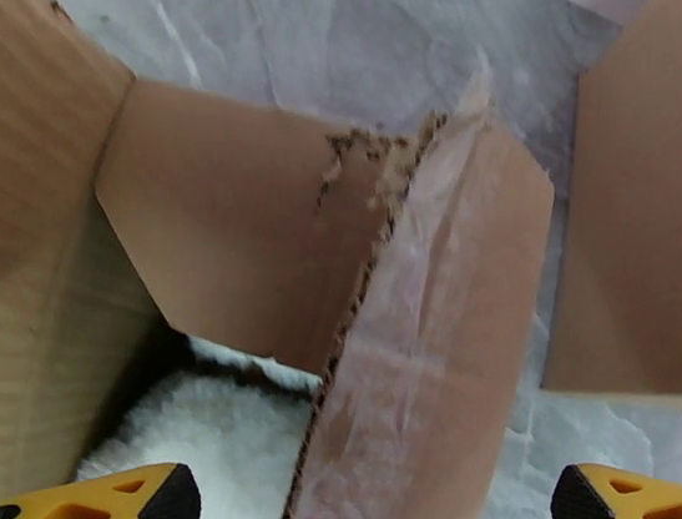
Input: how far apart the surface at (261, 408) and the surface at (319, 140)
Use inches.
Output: 3.7 in
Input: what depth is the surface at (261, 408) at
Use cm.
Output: 17.7 cm
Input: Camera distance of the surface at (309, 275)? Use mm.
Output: 134 mm
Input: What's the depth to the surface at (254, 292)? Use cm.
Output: 13.4 cm
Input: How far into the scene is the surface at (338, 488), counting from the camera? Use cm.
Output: 9.1 cm
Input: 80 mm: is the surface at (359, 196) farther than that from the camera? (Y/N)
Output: Y
